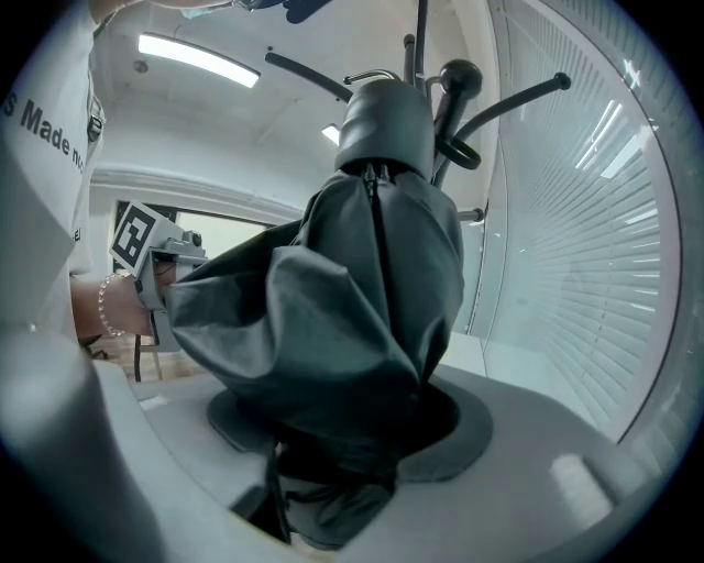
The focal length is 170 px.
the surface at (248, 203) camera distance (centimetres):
254.0
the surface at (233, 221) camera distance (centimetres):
283.1
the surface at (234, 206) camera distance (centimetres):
249.8
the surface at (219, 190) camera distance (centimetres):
201.5
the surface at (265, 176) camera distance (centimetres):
240.2
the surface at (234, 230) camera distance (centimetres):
287.2
